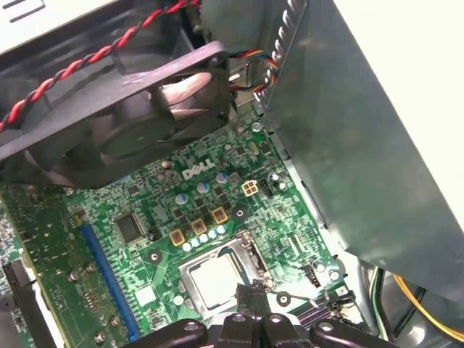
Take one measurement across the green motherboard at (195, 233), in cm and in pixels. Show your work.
Real span: about 18.3 cm
Endpoints: (39, 283), (303, 200)
Span in the image = sqrt((303 - 39)^2 + (283 - 200)^2) = 277 px
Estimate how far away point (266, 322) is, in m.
0.11
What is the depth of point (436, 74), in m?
0.09
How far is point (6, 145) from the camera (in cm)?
8.7
